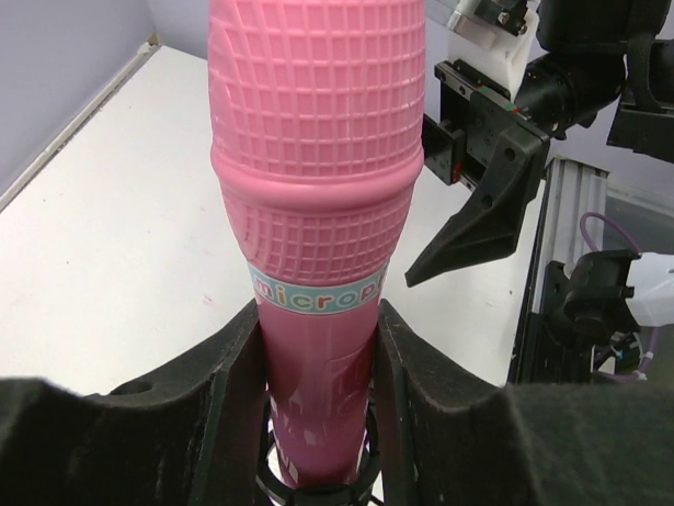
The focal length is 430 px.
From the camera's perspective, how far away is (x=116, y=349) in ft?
1.668

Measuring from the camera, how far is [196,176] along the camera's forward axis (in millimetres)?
637

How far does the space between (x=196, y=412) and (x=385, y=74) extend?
0.210 feet

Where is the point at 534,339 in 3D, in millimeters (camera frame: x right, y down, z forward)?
(257, 113, 553)

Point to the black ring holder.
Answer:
(318, 497)

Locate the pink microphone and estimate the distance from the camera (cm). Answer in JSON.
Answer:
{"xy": [318, 206], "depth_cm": 8.1}

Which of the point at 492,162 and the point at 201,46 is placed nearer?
the point at 492,162

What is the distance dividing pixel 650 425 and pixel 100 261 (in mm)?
625

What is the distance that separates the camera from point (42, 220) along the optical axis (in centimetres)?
58.2

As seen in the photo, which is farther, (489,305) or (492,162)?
(489,305)

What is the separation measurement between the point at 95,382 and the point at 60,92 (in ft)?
1.432

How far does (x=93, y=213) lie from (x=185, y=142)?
0.563 feet

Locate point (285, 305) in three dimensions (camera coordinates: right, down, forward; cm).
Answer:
(-1.2, 1.3, 10.3)

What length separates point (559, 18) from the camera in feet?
0.871

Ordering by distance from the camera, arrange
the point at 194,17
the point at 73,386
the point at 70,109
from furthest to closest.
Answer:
the point at 194,17 → the point at 70,109 → the point at 73,386

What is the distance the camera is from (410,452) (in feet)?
0.236

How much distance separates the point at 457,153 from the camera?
12.51 inches

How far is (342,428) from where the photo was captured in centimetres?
13.6

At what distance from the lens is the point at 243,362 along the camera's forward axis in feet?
0.332
